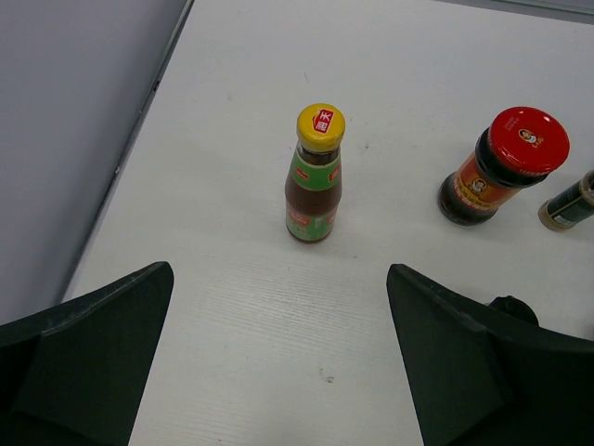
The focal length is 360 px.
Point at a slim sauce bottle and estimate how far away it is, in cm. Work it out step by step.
Location: (314, 178)
Edges: (289, 171), (340, 174)
Apparent span = √((340 − 289)² + (174 − 171)²) = 51 px
Physical span ≈ 4.0 cm
Depth = focal length × physical span ÷ apparent span = 360 × 4.0 ÷ 51 = 28.2 cm
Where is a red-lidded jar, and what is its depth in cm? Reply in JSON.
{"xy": [524, 144], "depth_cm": 29.9}
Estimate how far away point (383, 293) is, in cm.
38.8
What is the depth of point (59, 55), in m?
0.363
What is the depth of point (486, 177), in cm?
32.8
